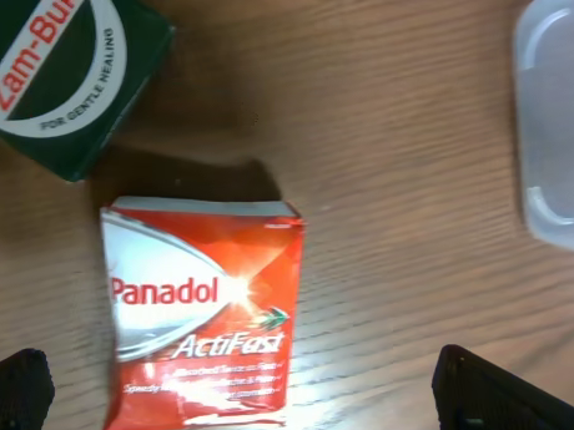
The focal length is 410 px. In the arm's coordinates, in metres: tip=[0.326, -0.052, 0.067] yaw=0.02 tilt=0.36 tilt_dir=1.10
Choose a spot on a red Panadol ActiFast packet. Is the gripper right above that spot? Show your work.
Red Panadol ActiFast packet: pixel (202, 310)
Where the gripper would land: (207, 305)
Error right in the picture ≈ -0.002 m
Error up in the picture ≈ -0.002 m
Picture right, in the arm's axes = (cos(yaw), sin(yaw)) = (cos(0.02), sin(0.02)) = (1.000, 0.020)
Picture up, in the arm's axes = (-sin(yaw), cos(yaw)) = (-0.020, 1.000)
Move = error right × picture right + error up × picture up = -0.002 × (1.000, 0.020) + (-0.002) × (-0.020, 1.000) = (-0.002, -0.002) m
Goal = tip + move = (0.326, -0.052) + (-0.002, -0.002) = (0.324, -0.054) m
Distance to move = √((-0.002)² + (-0.002)²) = 0.003 m
Lined up (within 0.02 m)? 0.003 < 0.02, so yes
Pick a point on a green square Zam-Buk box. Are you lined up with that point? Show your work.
Green square Zam-Buk box: pixel (35, 69)
Where the gripper would land: (207, 305)
Error right in the picture ≈ -0.054 m
Error up in the picture ≈ 0.078 m
Picture right, in the arm's axes = (cos(yaw), sin(yaw)) = (cos(0.02), sin(0.02)) = (1.000, 0.020)
Picture up, in the arm's axes = (-sin(yaw), cos(yaw)) = (-0.020, 1.000)
Move = error right × picture right + error up × picture up = -0.054 × (1.000, 0.020) + 0.078 × (-0.020, 1.000) = (-0.056, 0.077) m
Goal = tip + move = (0.326, -0.052) + (-0.056, 0.077) = (0.270, 0.025) m
Distance to move = √((-0.056)² + 0.077²) = 0.095 m
Lined up (within 0.02 m)? 0.095 ≥ 0.02, so no
